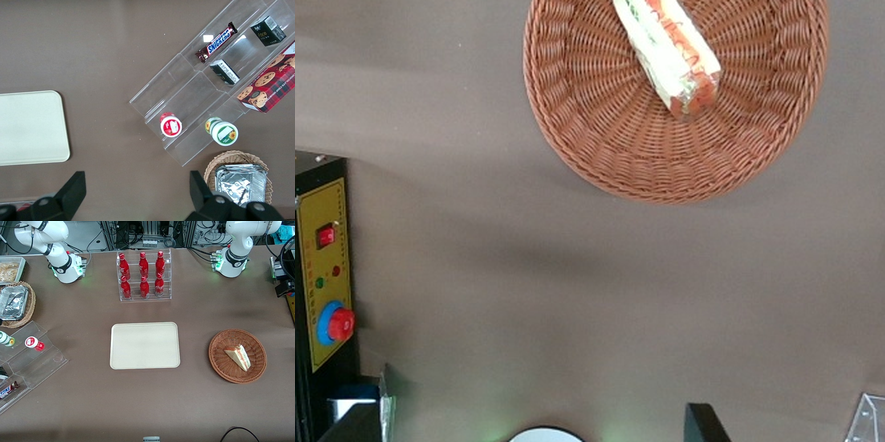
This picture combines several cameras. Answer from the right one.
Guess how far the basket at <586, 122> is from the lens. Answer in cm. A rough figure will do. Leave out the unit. 58
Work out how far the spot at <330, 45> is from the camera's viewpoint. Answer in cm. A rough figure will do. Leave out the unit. 60
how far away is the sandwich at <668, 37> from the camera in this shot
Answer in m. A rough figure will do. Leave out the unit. 0.47
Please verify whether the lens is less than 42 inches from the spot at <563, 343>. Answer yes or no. yes
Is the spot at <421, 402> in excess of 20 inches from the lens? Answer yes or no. yes
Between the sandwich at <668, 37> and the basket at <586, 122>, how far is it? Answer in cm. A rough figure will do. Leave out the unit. 14
